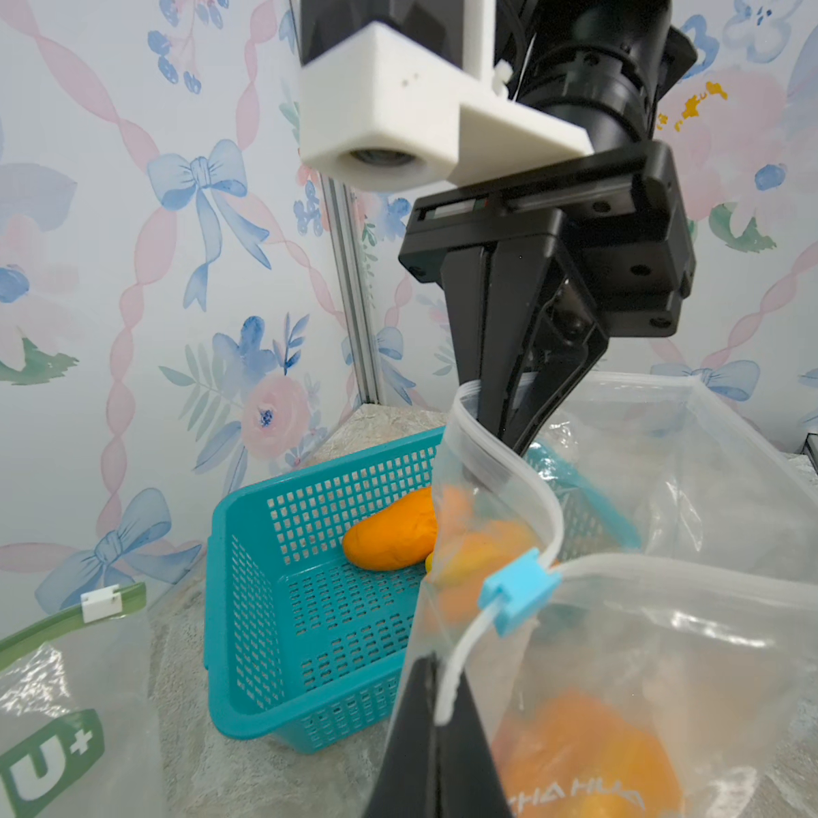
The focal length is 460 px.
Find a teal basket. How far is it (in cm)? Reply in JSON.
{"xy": [309, 620], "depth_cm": 47.8}
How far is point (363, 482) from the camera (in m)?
0.55
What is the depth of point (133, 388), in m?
0.49
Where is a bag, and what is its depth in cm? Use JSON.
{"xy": [28, 734], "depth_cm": 17.0}
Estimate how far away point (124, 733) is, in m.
0.20
